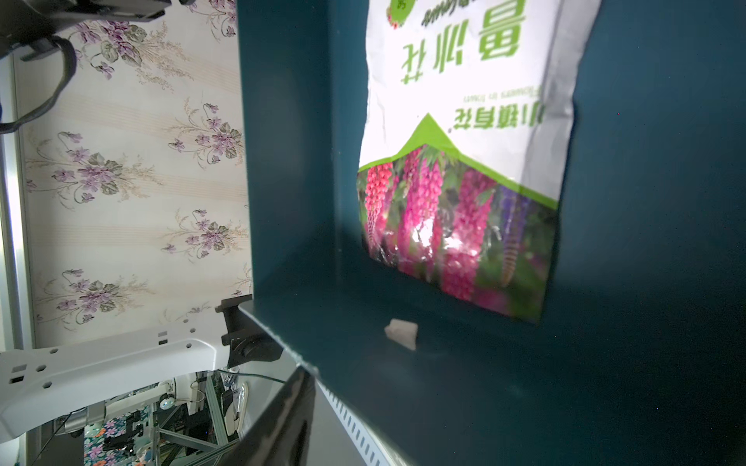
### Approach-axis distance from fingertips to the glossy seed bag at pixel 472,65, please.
About 5.1 centimetres.

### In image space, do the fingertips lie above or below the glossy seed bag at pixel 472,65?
Below.

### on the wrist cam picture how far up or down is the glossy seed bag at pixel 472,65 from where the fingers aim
9.6 centimetres up.

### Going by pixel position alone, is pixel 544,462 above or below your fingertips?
Below.

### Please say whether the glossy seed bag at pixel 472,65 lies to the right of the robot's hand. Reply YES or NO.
YES.

